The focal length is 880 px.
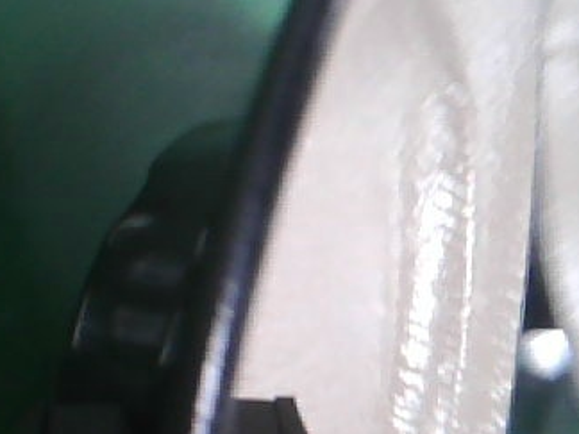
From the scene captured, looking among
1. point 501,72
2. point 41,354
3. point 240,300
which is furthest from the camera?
point 501,72

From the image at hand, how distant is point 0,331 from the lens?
0.599ft

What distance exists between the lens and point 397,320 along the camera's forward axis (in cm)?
22.0

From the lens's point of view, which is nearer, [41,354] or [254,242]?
[254,242]

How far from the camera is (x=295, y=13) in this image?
10.3 centimetres

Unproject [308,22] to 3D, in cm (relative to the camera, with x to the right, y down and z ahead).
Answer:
(0.2, -2.2, 10.1)

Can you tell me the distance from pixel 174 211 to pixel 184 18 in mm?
89

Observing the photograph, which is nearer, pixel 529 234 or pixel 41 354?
pixel 41 354

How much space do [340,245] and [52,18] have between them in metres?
0.09

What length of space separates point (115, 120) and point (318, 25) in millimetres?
129

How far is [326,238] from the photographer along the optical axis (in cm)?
18.2

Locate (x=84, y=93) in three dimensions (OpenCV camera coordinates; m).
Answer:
(-0.050, -0.031, 0.213)

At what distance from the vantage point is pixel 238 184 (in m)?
0.09

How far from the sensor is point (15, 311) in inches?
7.34

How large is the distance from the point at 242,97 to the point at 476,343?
0.10 m

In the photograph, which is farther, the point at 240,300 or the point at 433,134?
the point at 433,134

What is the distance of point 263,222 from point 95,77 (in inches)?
5.47

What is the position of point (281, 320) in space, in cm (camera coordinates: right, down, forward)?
(-0.1, 2.0, 17.1)

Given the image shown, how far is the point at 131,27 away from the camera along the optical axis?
0.23 metres

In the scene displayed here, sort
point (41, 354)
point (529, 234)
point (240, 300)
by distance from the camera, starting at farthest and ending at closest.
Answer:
point (529, 234), point (41, 354), point (240, 300)

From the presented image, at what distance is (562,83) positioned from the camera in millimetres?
379

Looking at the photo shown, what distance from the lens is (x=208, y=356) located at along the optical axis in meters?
0.09
